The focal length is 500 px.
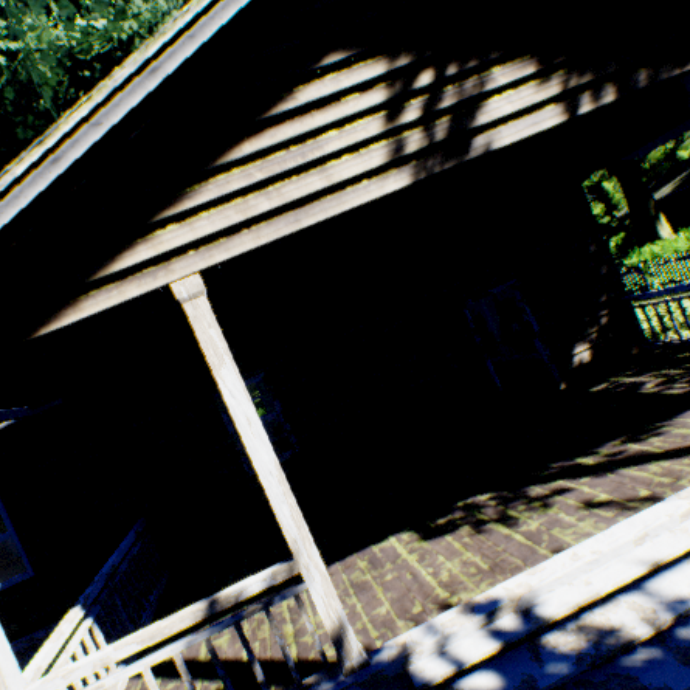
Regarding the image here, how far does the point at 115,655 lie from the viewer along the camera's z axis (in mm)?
3579

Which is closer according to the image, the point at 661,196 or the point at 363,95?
the point at 363,95

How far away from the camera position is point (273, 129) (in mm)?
4073

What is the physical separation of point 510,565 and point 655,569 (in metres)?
1.90

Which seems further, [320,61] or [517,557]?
[517,557]

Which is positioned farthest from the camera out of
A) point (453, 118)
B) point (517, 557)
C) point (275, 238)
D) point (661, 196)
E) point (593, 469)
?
point (661, 196)

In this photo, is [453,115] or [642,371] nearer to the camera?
[453,115]

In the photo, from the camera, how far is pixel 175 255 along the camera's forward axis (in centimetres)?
384

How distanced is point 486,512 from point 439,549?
82 cm

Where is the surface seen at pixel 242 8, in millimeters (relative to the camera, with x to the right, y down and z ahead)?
(-750, -2383, 3571)

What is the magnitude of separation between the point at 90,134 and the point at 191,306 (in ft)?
4.47

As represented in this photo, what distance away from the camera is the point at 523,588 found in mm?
4177

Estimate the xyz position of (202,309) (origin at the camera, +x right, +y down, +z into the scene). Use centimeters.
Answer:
(-115, -28, 386)

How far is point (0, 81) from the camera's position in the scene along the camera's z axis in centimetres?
1541

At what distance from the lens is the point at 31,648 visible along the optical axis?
7.78 meters

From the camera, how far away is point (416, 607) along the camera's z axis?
461 cm

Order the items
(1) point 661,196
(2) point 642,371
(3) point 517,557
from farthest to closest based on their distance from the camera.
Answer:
(1) point 661,196 → (2) point 642,371 → (3) point 517,557

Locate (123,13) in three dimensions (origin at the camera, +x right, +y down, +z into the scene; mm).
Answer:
(-6659, -9831, 14538)

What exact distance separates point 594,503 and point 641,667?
1807 mm

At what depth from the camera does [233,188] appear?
3973 millimetres

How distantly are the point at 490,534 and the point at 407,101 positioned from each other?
14.3 feet

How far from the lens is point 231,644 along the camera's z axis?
203 inches

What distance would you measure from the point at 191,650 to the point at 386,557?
2471 mm
